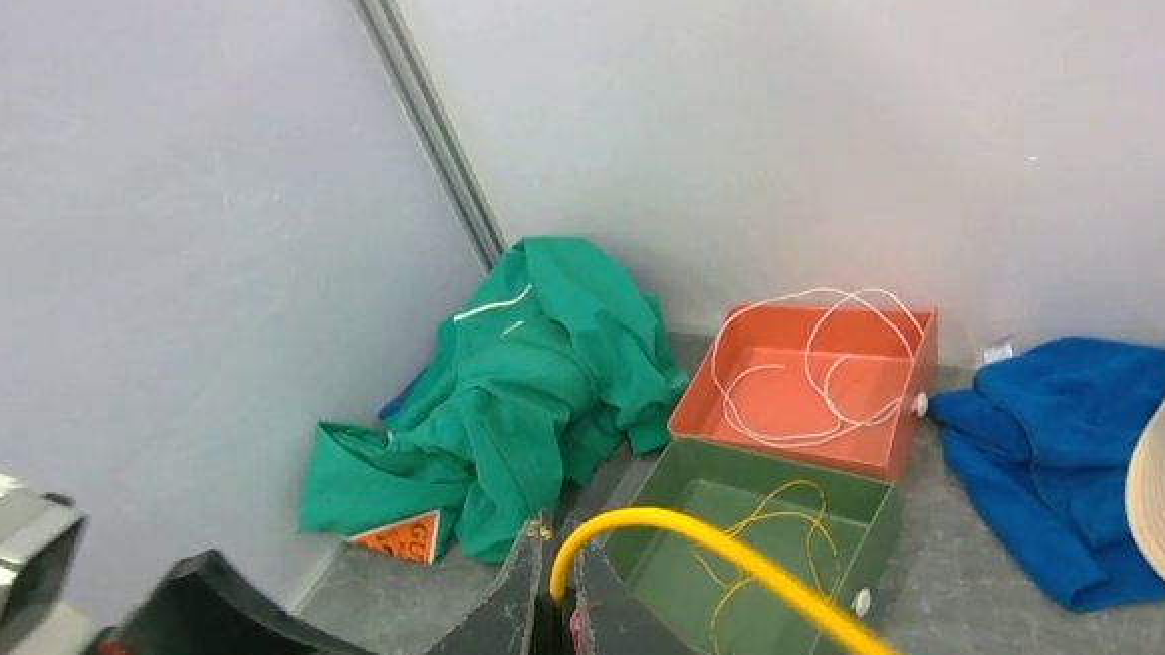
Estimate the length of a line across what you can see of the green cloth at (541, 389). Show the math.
Physical span ≈ 32.8 cm
Endpoints: (397, 521), (643, 296)
Apparent span = sqrt((643 - 397)^2 + (521 - 296)^2) = 333 px
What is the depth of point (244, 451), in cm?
80.7
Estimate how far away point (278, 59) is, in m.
0.757
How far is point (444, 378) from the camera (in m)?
0.781
